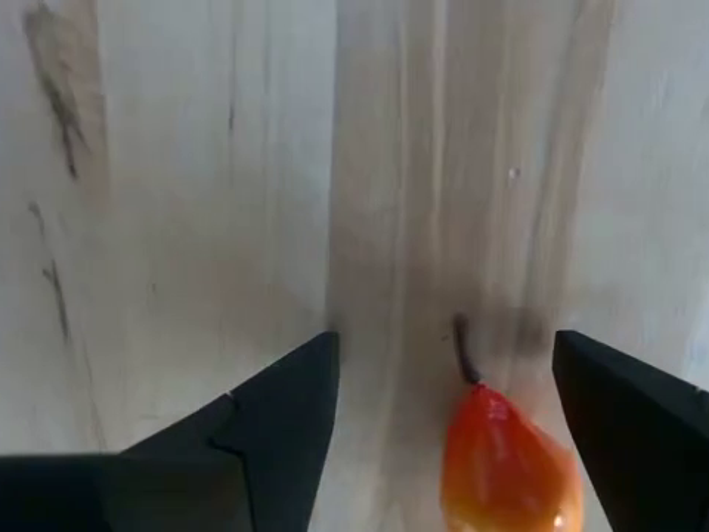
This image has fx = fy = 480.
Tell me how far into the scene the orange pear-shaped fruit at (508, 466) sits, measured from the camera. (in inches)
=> 3.7 in
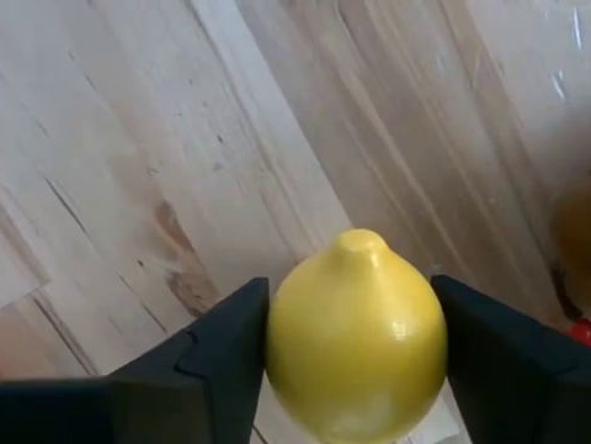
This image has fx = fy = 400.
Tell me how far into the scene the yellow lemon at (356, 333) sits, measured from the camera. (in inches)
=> 3.0 in
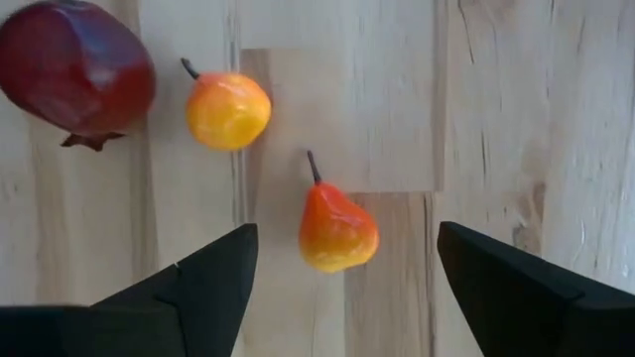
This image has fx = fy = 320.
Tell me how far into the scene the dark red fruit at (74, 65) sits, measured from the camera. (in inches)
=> 4.0 in
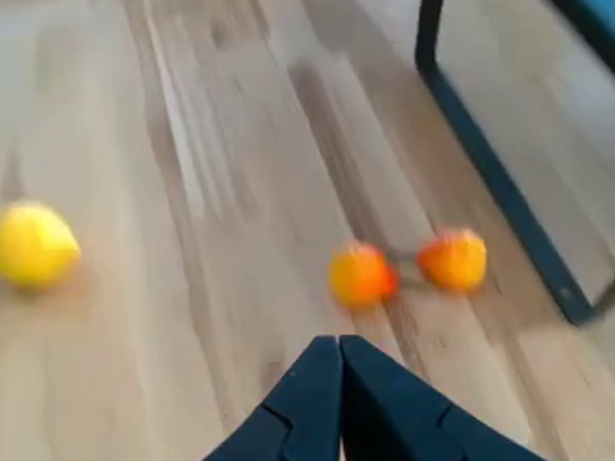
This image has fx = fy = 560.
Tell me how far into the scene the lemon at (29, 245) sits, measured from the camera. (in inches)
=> 11.2 in
